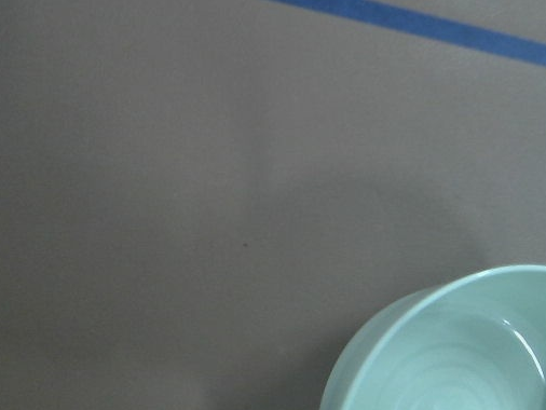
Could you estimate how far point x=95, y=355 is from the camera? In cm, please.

Looks like 18.0 cm.

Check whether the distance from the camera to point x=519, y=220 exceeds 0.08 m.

yes

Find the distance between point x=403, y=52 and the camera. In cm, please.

I'd estimate 20.2 cm.

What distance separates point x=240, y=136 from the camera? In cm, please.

I'd estimate 19.1 cm.

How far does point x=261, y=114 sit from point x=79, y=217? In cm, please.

About 7.6 cm.

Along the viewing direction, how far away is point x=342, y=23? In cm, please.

The camera is 19.9 cm from point x=342, y=23.

